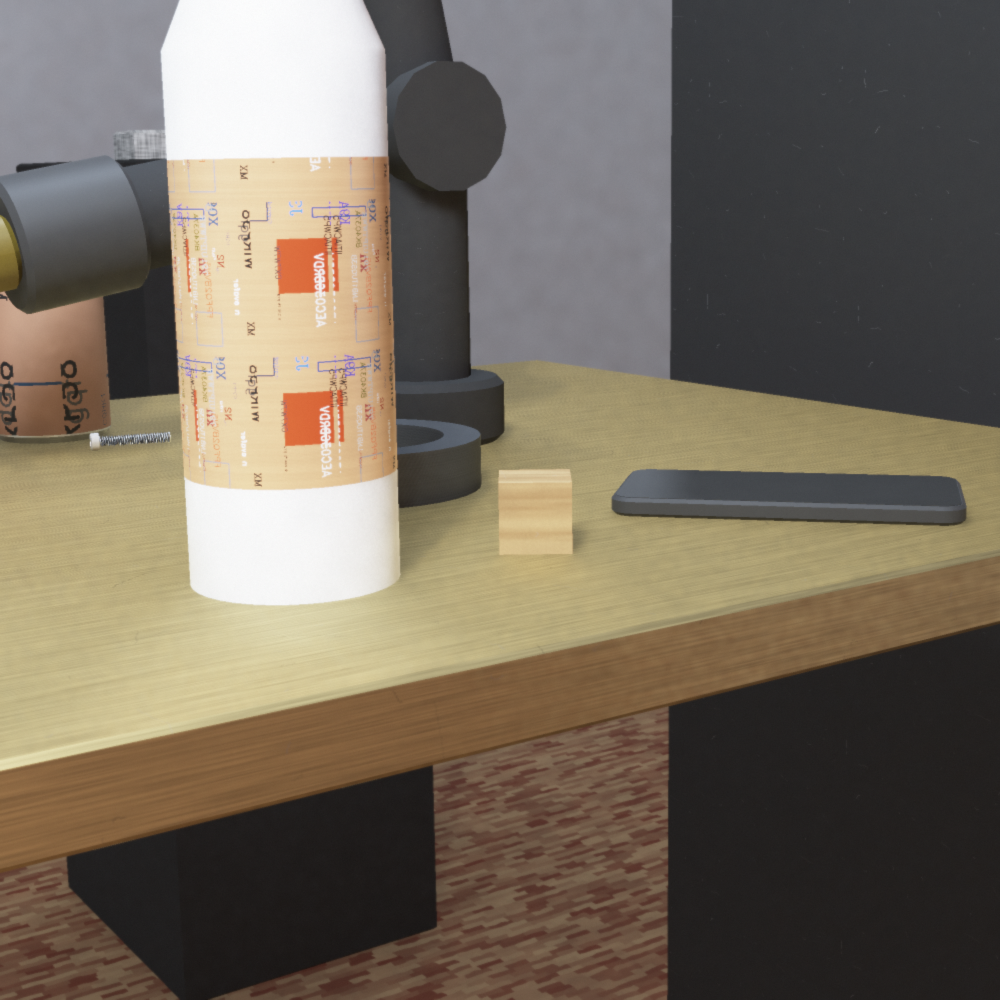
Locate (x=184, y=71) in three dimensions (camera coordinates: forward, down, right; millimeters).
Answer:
(533, -140, -103)

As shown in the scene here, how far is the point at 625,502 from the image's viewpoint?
69.0cm

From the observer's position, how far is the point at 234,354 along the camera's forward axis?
1.782 ft

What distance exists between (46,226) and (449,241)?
21.4 centimetres

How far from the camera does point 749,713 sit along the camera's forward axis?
52.49 inches

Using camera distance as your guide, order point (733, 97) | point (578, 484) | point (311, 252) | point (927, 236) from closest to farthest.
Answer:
point (311, 252) < point (578, 484) < point (927, 236) < point (733, 97)

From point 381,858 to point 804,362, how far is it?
1262 millimetres

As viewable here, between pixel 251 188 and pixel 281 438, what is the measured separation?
0.083m

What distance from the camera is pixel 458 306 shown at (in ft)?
2.863

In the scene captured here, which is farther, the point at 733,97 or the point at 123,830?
the point at 733,97

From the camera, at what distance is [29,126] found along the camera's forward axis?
3606mm

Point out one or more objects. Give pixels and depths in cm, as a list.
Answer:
- bolt [127,440]: 88.4 cm
- phone [792,497]: 68.4 cm

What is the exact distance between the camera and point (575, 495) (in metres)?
0.738

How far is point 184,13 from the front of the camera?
53.7 centimetres

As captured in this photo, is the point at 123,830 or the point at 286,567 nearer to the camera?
the point at 123,830

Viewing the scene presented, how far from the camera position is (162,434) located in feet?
2.922

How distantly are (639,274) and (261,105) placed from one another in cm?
377.4

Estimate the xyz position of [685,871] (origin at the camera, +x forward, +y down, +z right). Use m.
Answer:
(1.430, 0.326, 0.163)
